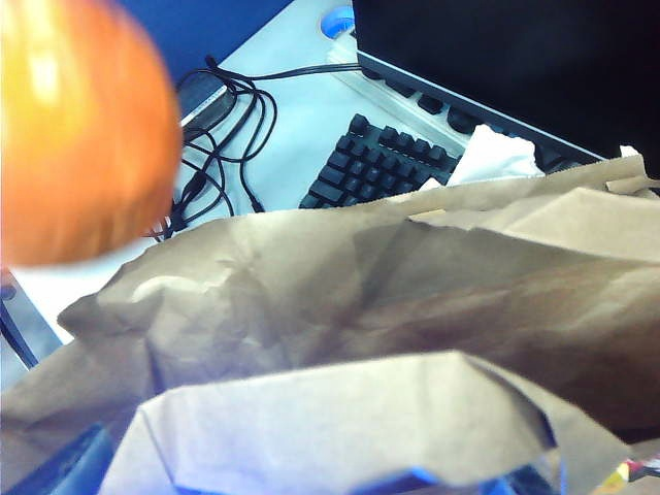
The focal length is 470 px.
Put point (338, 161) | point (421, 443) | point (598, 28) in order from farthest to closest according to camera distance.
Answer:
point (338, 161) > point (598, 28) > point (421, 443)

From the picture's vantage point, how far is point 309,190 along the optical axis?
51.4 centimetres

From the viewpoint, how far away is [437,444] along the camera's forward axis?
78 mm

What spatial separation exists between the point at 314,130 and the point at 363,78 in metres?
0.085

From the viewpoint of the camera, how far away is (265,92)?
23.85 inches

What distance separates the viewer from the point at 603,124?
0.337 m

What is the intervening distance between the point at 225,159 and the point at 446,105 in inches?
10.54

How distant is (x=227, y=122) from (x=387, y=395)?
564 mm

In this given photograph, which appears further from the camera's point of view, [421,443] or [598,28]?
[598,28]

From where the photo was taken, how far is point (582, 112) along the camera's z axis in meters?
0.340

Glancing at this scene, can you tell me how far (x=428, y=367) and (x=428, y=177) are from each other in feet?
1.383

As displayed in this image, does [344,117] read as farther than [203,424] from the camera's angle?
Yes

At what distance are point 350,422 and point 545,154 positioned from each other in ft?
1.554

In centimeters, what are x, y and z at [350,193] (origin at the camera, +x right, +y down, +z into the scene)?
(1.5, -5.7, 50.5)

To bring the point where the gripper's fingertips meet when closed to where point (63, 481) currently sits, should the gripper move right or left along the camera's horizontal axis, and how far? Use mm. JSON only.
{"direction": "left", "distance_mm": 39}

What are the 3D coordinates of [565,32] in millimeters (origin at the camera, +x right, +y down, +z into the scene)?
(144, -134, 295)

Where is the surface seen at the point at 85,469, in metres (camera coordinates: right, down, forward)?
(-0.047, 0.042, 0.088)

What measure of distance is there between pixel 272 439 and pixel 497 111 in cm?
36.8

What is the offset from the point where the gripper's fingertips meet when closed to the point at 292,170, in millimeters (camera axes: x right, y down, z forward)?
(-43, -128, 468)

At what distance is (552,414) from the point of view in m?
0.084

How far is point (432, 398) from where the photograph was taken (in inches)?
3.17

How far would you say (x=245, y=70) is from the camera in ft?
2.073

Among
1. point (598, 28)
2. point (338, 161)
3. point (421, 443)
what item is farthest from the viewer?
point (338, 161)

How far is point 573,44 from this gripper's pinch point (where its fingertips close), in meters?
0.307

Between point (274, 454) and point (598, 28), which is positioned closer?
point (274, 454)

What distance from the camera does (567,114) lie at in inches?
13.72
